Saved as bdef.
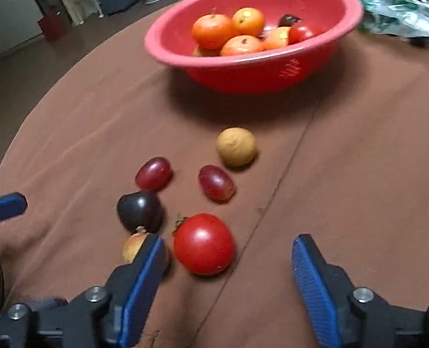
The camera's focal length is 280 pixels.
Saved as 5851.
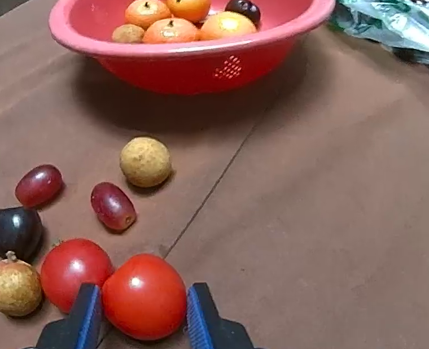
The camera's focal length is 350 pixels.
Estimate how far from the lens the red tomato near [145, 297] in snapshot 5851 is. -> 11.0 cm
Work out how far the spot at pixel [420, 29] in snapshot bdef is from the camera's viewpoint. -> 17.7 cm
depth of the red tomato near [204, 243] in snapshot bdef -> 13.8 cm
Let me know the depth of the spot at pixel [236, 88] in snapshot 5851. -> 22.6 cm
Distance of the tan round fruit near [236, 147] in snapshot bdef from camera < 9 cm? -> No
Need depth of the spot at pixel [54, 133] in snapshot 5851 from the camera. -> 20.9 cm
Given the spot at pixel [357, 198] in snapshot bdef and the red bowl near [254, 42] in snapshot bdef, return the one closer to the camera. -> The spot at pixel [357, 198] in snapshot bdef
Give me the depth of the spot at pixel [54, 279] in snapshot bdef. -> 17.4 cm
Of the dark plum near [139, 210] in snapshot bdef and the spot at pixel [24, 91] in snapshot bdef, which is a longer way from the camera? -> The spot at pixel [24, 91] in snapshot bdef
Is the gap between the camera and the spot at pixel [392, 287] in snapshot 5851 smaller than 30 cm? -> Yes
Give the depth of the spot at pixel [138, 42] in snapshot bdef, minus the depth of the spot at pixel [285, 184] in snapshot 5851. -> 20.5 cm
